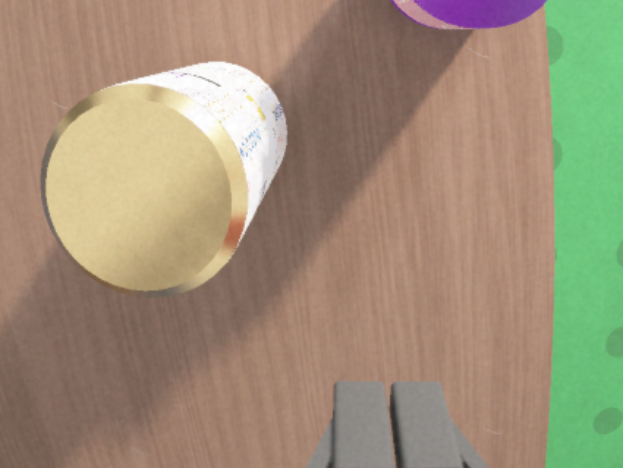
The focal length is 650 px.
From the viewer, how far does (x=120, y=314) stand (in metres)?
0.33

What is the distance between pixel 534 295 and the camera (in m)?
0.31

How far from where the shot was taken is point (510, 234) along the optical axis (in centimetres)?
30.5

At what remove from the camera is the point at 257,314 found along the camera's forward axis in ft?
1.07

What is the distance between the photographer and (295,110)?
0.29 meters

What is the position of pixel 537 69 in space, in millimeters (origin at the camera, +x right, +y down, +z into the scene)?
(105, -76, 280)

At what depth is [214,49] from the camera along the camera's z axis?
0.941ft

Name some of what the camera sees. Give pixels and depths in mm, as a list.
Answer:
- can [161,176]: 180 mm

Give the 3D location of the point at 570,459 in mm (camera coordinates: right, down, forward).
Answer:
(153, 135, 347)

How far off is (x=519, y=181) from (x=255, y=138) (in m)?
0.15

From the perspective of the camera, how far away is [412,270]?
0.31 m

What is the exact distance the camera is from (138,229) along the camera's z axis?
0.609ft
